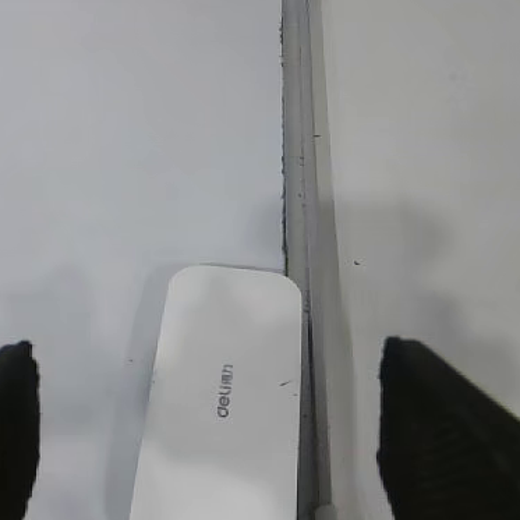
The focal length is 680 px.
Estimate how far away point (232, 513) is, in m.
0.26
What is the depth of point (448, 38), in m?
0.48
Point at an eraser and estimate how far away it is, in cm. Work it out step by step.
Pixel: (218, 421)
Endpoints: (145, 416), (298, 432)
Span in the image = sqrt((298 - 145)^2 + (432 - 416)^2) = 154 px
Real span ≈ 6.3 cm
Distance = focal length * real span / span in the image = 680 * 6.3 / 154 = 27.8 cm
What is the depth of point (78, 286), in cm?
35.5
